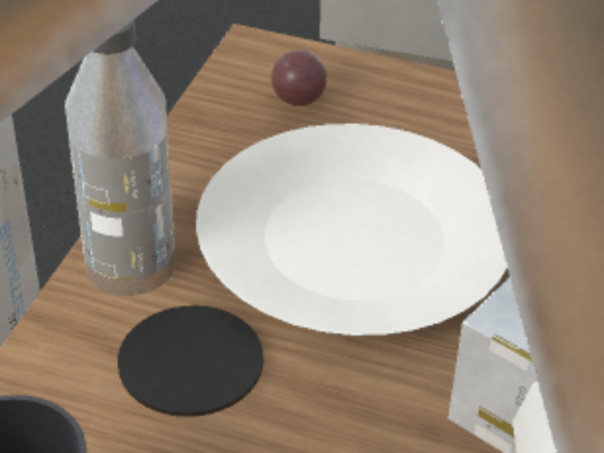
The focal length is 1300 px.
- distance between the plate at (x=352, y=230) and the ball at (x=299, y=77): 5.7 inches
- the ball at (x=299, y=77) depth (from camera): 38.3 inches
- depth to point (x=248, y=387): 30.7 inches
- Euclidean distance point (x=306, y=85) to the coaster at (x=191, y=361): 10.6 inches
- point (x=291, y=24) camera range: 92.1 inches
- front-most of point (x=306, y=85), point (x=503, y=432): point (x=503, y=432)
